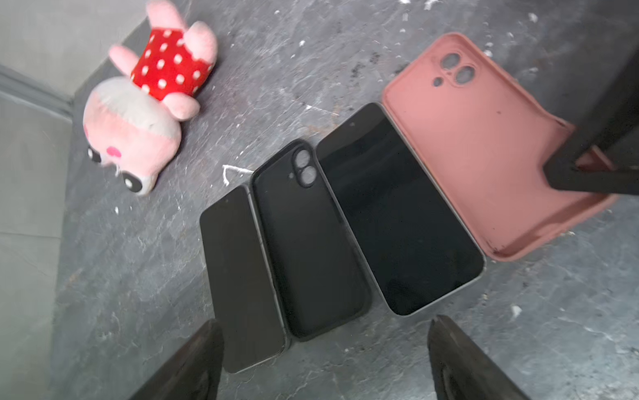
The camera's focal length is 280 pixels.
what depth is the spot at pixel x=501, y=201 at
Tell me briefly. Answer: In camera coordinates, the spot at pixel x=501, y=201 has a depth of 17.8 centimetres.
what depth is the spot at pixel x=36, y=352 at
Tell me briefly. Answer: In camera coordinates, the spot at pixel x=36, y=352 has a depth of 44.5 centimetres.
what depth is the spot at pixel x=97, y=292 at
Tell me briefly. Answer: In camera coordinates, the spot at pixel x=97, y=292 has a depth of 36.8 centimetres.
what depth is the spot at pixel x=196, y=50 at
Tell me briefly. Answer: In camera coordinates, the spot at pixel x=196, y=50 has a depth of 31.2 centimetres.
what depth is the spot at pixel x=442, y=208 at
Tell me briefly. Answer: In camera coordinates, the spot at pixel x=442, y=208 has a depth of 19.5 centimetres.
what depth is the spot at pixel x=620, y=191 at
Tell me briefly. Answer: In camera coordinates, the spot at pixel x=620, y=191 has a depth of 12.5 centimetres.
